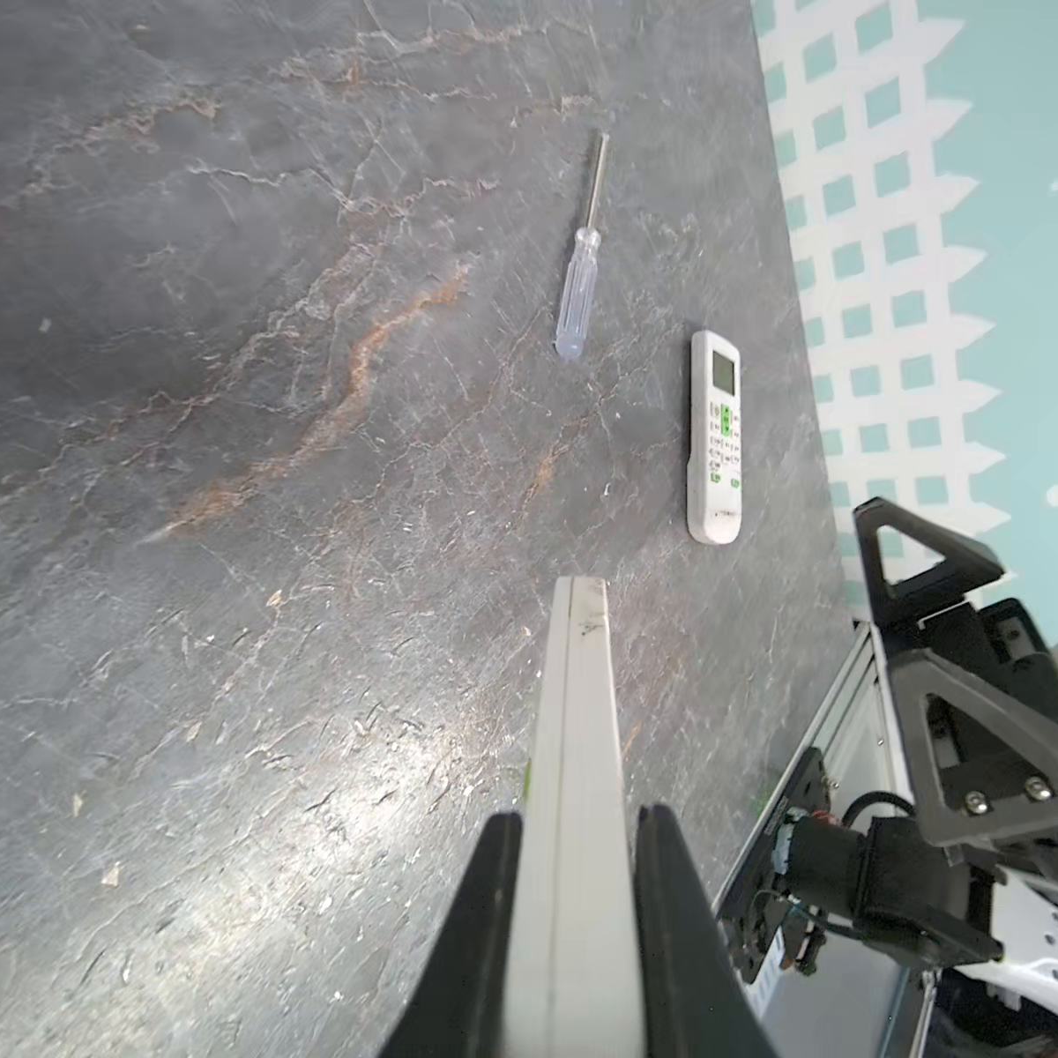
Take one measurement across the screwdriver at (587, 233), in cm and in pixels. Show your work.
Actual span ≈ 14.5 cm
Edges: (566, 359), (604, 133)
Apparent span = √((604 - 566)² + (359 - 133)²) = 229 px
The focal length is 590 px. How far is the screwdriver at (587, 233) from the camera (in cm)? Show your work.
Depth = focal length · actual span / apparent span = 590 · 14.5 / 229 = 37.4 cm
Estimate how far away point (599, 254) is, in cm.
37.4
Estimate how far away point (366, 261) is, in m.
0.254
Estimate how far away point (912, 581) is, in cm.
31.0
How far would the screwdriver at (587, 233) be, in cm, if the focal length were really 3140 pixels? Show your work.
Depth = focal length · actual span / apparent span = 3140 · 14.5 / 229 = 198.8 cm
